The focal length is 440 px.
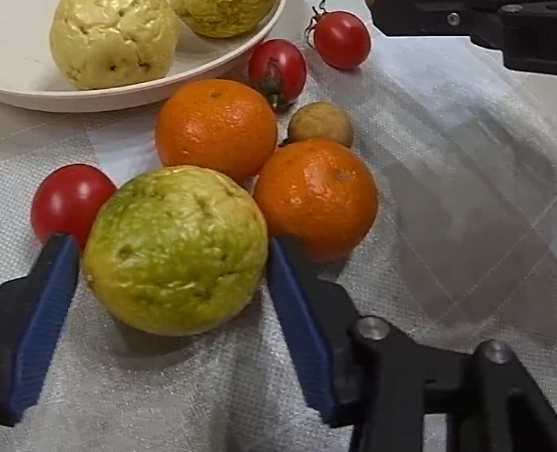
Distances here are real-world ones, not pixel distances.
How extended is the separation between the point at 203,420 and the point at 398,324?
80 mm

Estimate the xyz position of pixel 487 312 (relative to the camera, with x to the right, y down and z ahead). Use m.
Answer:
(0.092, 0.042, 0.176)

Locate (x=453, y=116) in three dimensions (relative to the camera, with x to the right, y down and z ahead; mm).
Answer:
(105, -57, 238)

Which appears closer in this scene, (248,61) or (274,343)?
(274,343)

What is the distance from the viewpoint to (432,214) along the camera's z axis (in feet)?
0.652

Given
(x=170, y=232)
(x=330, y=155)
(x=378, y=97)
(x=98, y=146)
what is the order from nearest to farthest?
(x=170, y=232) < (x=330, y=155) < (x=98, y=146) < (x=378, y=97)

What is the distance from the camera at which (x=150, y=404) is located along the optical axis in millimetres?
136

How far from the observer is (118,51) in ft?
0.534

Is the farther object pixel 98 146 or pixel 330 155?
pixel 98 146

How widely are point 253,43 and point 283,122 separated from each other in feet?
0.136

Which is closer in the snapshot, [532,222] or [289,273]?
[289,273]

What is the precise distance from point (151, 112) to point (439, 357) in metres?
0.174

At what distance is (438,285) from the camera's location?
180 millimetres

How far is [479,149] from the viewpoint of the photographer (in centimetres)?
22.7

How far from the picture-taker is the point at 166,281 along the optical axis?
0.103 m

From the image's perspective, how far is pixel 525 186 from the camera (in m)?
0.220

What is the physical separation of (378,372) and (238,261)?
0.158 ft

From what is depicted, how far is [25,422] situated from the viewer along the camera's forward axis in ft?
0.397

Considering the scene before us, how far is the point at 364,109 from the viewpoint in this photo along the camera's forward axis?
22.8 cm

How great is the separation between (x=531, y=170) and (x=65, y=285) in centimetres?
24.2

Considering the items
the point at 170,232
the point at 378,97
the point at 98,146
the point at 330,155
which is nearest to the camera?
the point at 170,232

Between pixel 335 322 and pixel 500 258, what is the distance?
0.139 m

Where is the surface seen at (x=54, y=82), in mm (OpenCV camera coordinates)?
(-116, -73, 200)
